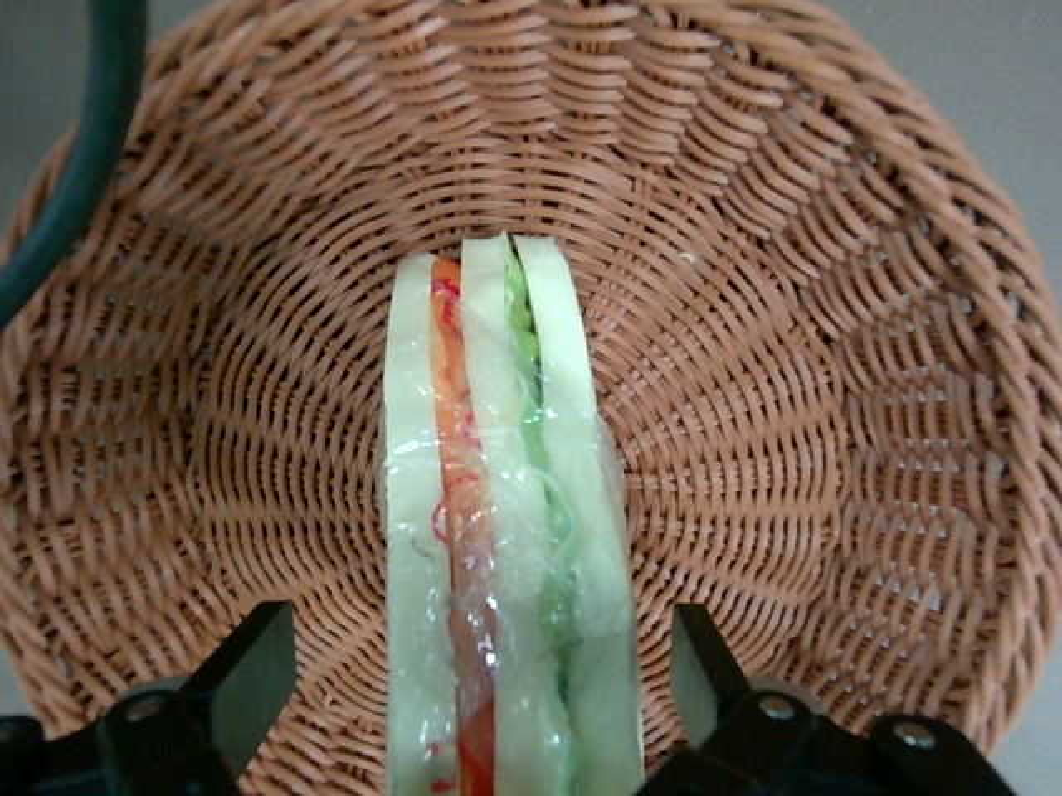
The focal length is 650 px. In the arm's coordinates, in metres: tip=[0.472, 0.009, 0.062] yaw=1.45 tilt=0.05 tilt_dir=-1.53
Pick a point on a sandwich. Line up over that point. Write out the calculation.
Sandwich: pixel (496, 549)
Going straight down, the gripper lands at: (487, 612)
Gap right in the image: about 0.006 m
Gap up in the image: about 0.029 m
Image right, in the arm's axes = (cos(yaw), sin(yaw)) = (cos(1.45), sin(1.45)) = (0.121, 0.993)
Image up, in the arm's axes = (-sin(yaw), cos(yaw)) = (-0.993, 0.121)
Move = gap right * image right + gap up * image up = 0.006 * (0.121, 0.993) + 0.029 * (-0.993, 0.121) = (-0.028, 0.009) m
New position = tip + move = (0.472, 0.009) + (-0.028, 0.009) = (0.444, 0.018) m
Length of the move = sqrt((-0.028)^2 + 0.009^2) = 0.029 m
Already lined up (within 0.02 m)? 0.029 >= 0.02, so no
